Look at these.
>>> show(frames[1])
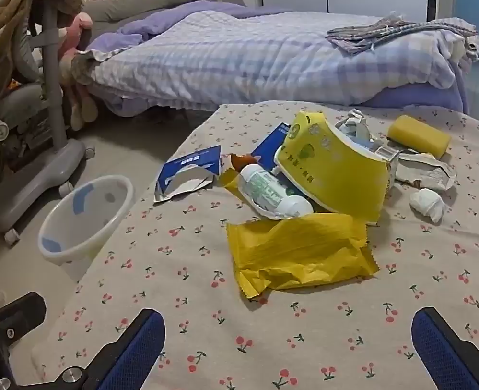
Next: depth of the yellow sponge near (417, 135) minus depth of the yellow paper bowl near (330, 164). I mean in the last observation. 10 cm
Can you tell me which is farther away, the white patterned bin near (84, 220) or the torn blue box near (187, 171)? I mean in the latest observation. The white patterned bin
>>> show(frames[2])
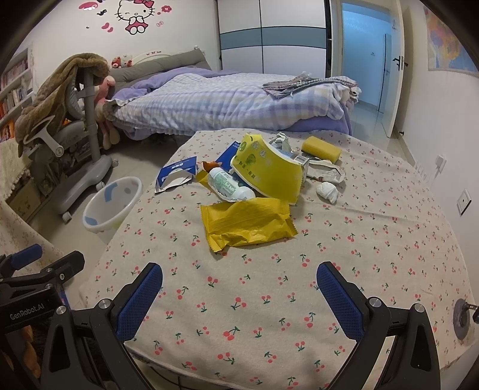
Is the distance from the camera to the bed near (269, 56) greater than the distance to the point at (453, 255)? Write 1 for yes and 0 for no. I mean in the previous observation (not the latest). 1
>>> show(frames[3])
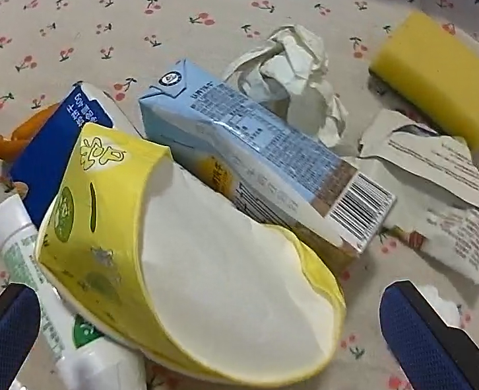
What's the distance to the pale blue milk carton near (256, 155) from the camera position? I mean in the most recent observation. 16 cm
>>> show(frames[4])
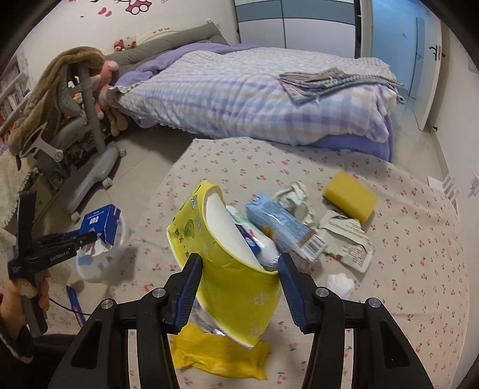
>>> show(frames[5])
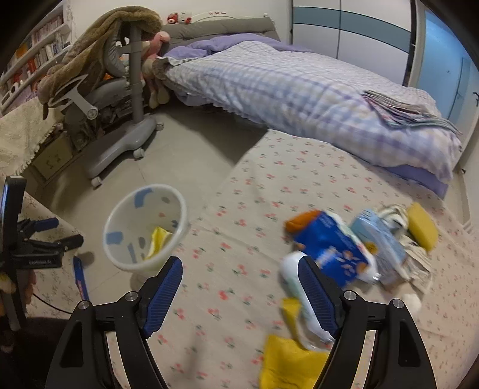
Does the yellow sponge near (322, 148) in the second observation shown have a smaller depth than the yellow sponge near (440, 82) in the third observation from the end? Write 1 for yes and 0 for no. 0
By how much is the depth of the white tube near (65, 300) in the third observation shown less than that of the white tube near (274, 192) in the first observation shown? 14 cm
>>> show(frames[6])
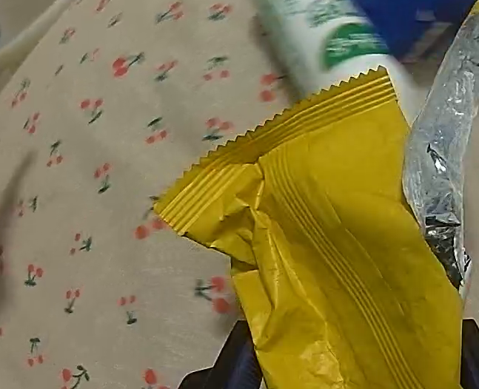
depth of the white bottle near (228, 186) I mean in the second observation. 29 cm
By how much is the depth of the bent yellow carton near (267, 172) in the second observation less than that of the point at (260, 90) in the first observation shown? 41 cm
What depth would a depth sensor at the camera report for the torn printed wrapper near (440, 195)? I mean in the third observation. 20 cm
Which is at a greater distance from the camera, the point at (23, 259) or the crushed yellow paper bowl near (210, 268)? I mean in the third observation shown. The point at (23, 259)
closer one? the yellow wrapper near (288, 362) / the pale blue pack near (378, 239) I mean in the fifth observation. The yellow wrapper
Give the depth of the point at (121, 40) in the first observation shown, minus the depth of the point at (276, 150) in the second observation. 103 cm
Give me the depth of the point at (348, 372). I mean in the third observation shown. 18 cm
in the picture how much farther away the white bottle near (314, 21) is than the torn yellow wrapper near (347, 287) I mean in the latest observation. 7 cm
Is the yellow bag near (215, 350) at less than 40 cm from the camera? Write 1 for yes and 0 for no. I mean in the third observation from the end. 1
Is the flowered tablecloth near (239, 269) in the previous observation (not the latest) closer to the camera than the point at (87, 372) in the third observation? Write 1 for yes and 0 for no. 0
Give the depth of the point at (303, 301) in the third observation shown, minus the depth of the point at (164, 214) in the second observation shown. -18 cm
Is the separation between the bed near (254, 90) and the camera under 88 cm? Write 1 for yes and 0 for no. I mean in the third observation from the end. 1
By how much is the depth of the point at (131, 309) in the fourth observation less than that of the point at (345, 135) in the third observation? 17 cm
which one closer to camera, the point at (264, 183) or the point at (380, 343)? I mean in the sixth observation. The point at (380, 343)
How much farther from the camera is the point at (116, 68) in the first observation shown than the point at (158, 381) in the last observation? 99 cm
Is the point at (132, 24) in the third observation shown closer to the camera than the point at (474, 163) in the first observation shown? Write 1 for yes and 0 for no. 1
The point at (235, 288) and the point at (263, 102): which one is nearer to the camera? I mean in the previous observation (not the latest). The point at (235, 288)
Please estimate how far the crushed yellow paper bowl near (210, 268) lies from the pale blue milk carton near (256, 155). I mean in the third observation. 7 cm
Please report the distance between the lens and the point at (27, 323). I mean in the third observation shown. 9 cm
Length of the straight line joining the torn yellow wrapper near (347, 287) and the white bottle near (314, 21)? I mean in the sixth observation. 11 cm
